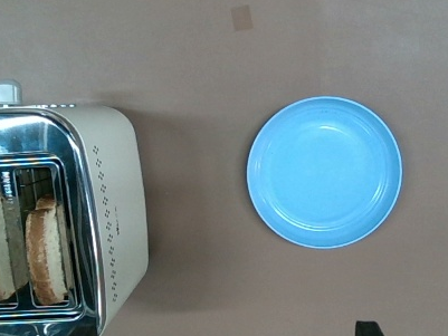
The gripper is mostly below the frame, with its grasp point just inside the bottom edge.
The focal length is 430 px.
Q: teleop check: sideways distance from claw to the blue plate @ (324, 171)? I need it in mm.
A: It's 98 millimeters to the right.
Q: What is the separation between the fingertips and the toaster @ (70, 154)? I need it in mm.
A: My estimate: 297 millimeters.
Q: Compute the distance along the gripper's forward axis from the finger tips to the blue plate @ (324, 171). I need it in mm.
A: Close to 411 millimeters.
Q: Up-down offset from the TCP line to the blue plate @ (324, 171), per the wrist camera? I need it in mm.
A: You need 22 millimeters up.
